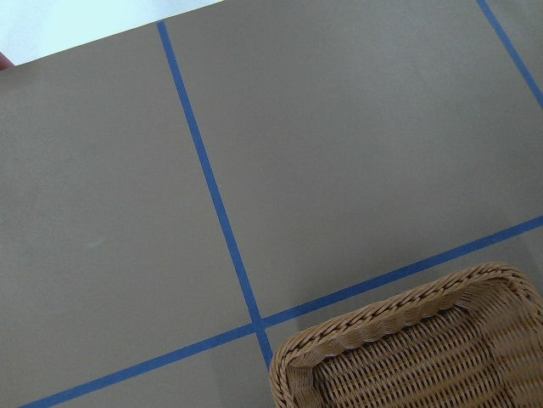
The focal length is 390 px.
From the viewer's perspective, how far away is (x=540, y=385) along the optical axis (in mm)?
345

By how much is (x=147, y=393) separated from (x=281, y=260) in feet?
0.627

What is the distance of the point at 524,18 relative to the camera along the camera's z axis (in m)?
0.500

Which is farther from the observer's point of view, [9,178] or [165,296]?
[9,178]

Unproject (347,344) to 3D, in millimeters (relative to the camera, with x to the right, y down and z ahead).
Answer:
(72, 132, 374)

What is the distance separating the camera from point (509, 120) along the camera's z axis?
46.4cm

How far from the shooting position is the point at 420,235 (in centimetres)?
43.2

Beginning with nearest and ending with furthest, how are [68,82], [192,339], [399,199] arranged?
[192,339], [399,199], [68,82]

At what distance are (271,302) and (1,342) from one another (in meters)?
0.290

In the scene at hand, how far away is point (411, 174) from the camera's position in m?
0.450

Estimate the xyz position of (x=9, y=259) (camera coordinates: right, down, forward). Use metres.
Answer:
(-0.293, 0.060, 0.438)

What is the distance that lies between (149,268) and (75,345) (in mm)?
108

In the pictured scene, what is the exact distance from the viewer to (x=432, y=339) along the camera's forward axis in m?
0.384

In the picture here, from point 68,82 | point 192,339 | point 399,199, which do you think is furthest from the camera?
point 68,82

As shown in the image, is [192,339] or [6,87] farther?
[6,87]

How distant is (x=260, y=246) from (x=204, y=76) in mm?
226

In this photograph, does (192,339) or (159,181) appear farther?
(159,181)

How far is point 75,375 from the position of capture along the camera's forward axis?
40.5 cm

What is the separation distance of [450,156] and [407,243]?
11.6 cm

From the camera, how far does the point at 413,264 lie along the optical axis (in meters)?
0.423

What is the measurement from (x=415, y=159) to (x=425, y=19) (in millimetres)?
193

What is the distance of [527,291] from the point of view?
34.4 centimetres

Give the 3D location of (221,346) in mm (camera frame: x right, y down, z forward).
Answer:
(-52, 145, 407)
